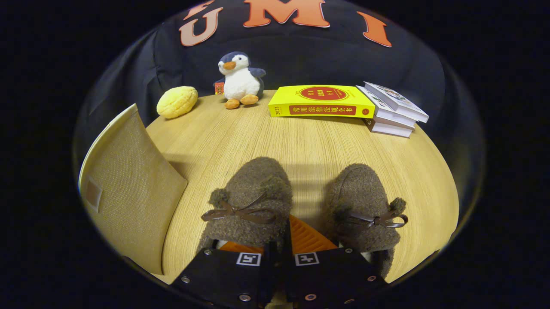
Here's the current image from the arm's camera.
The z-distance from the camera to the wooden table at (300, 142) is 27.7 cm.
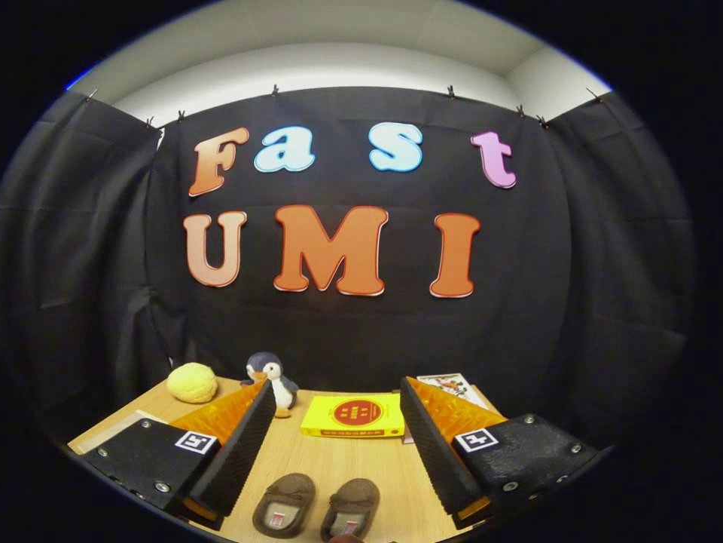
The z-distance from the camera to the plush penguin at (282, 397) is 58.2 cm.
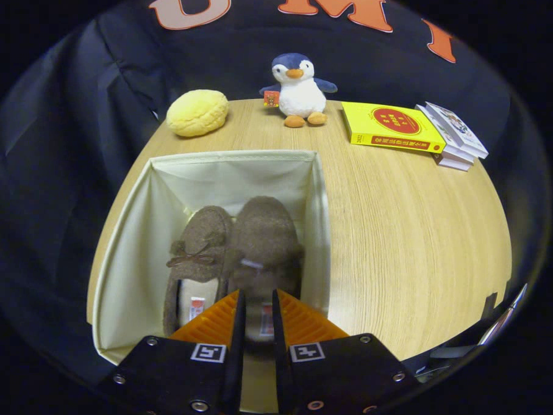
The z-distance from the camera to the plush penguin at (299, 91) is 40.7 cm.
